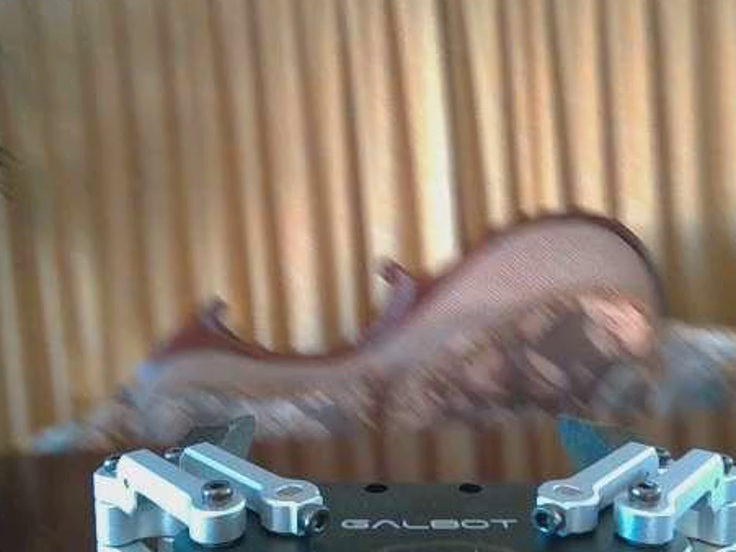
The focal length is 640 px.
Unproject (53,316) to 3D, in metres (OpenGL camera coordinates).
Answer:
(-1.300, -0.166, -2.646)

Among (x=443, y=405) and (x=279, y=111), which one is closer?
(x=443, y=405)

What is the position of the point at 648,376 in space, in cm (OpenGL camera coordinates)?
(62.8, -22.5, -141.6)

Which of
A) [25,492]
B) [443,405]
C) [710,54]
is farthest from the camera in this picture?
[710,54]

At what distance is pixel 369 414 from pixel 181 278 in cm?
119.3

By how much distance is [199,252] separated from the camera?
258.6 cm

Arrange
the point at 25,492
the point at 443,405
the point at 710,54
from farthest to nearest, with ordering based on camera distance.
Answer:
1. the point at 710,54
2. the point at 443,405
3. the point at 25,492

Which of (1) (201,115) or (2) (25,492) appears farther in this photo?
(1) (201,115)

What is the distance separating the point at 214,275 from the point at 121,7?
1.125 metres

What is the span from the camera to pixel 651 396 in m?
1.269

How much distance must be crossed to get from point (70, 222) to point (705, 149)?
252.9cm

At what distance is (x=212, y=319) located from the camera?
2.035 metres

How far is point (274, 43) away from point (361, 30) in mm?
342

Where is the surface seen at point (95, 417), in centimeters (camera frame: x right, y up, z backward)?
(-78.8, -40.9, -185.0)

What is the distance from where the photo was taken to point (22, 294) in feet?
8.689

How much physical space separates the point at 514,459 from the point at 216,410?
1.267m

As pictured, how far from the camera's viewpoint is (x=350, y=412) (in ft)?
5.729

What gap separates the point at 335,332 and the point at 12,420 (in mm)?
1423

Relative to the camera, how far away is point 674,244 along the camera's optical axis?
245.1 cm

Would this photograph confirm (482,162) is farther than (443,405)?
Yes

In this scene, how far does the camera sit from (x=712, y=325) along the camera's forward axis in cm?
242.7

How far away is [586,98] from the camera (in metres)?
2.454

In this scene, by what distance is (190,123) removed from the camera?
8.376ft
